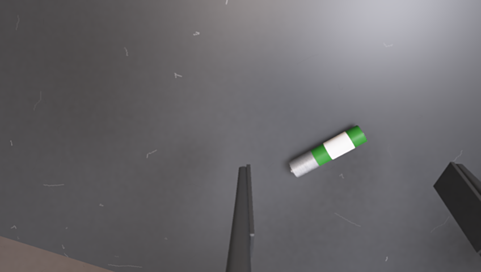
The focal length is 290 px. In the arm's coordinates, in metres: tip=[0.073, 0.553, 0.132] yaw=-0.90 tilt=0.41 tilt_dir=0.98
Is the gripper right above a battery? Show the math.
Battery: pixel (328, 151)
Going straight down, the gripper lands at: (324, 132)
Offset right in the picture ~ 0.002 m
Offset up in the picture ~ -0.008 m
Picture right, in the arm's axes = (cos(yaw), sin(yaw)) = (cos(-0.90), sin(-0.90)) = (0.622, -0.783)
Picture up, in the arm's axes = (-sin(yaw), cos(yaw)) = (0.783, 0.622)
Move = offset right * picture right + offset up * picture up = 0.002 * (0.622, -0.783) + (-0.008) * (0.783, 0.622) = (-0.005, -0.007) m
New position = tip + move = (0.073, 0.553) + (-0.005, -0.007) = (0.068, 0.546) m
Length of the move = sqrt((-0.005)**2 + (-0.007)**2) = 0.009 m
Lined up (within 0.02 m)? 0.009 < 0.02, so yes
